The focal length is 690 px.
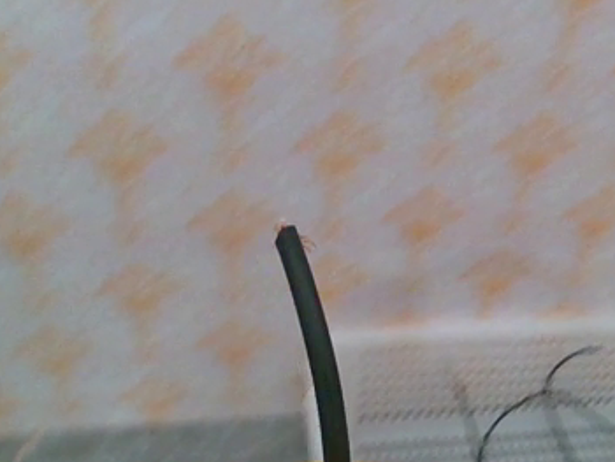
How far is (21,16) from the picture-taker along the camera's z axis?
391mm

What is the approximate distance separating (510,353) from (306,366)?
180mm

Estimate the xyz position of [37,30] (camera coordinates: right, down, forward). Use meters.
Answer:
(-0.151, -0.113, 0.397)

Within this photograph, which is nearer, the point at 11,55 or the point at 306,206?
the point at 11,55

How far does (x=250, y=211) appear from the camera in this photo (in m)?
0.491

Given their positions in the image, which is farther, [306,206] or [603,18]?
[306,206]

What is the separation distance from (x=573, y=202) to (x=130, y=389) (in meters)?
0.395

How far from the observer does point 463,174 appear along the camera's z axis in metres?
0.490

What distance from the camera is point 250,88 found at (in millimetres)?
432

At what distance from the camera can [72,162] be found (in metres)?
0.452

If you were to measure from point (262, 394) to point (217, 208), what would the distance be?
209mm

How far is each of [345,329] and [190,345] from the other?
0.420 feet

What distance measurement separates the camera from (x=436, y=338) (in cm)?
57.8

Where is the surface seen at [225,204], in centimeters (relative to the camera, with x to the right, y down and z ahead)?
(-5.6, -1.8, 48.5)

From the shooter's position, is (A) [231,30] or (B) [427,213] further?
(B) [427,213]

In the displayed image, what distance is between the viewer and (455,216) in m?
0.513

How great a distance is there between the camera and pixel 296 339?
1.893 feet
